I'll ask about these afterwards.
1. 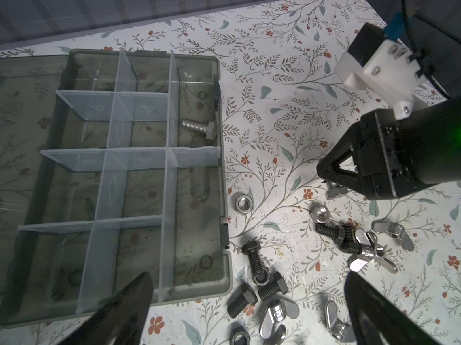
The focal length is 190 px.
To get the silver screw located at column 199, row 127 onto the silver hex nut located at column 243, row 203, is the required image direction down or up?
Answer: Down.
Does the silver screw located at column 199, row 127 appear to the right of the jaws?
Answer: Nope.
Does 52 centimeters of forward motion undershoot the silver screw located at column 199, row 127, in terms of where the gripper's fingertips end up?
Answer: Nope.
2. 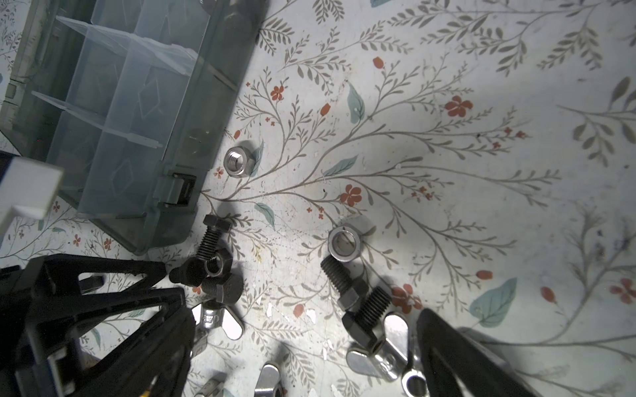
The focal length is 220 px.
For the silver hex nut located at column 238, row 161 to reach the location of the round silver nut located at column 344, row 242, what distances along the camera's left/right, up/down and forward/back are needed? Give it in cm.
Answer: Right by 9.1 centimeters, then down by 6.2 centimeters, then back by 3.8 centimeters.
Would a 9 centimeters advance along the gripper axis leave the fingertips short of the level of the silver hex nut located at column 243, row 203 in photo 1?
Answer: Yep.
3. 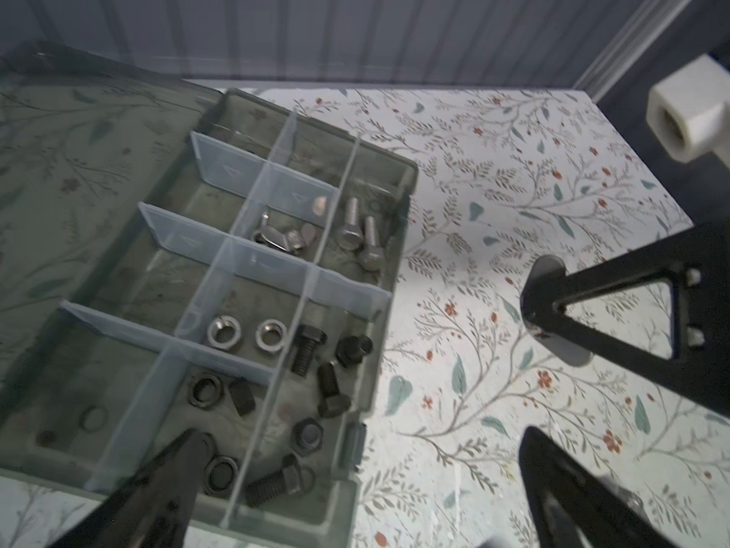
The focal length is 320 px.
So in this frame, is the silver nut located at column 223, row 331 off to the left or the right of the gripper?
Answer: Left.
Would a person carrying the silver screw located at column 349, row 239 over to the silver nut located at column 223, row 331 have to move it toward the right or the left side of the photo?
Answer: Left.
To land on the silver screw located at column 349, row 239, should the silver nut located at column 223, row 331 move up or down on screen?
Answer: Up.
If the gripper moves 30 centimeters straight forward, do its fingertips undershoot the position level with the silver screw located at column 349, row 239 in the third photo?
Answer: Nope.
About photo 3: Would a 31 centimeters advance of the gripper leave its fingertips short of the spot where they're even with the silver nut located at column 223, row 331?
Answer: Nope.
